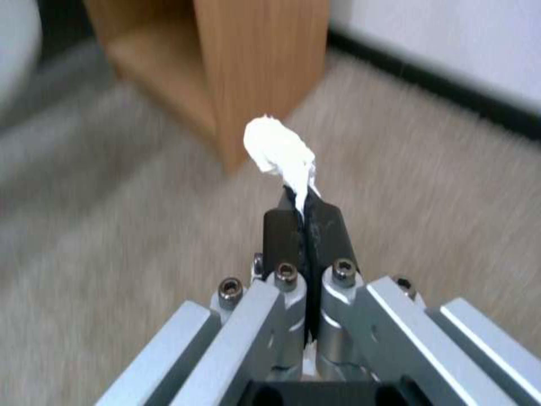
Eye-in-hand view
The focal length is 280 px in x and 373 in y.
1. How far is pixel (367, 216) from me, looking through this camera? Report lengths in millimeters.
approximately 450 mm
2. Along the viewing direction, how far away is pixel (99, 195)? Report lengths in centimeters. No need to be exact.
approximately 50 cm
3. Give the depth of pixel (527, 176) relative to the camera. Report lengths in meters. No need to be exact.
approximately 0.48 m
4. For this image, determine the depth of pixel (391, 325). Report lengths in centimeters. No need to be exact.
approximately 7 cm
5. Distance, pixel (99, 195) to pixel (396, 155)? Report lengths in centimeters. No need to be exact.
approximately 55 cm
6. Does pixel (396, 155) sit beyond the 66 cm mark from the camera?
no
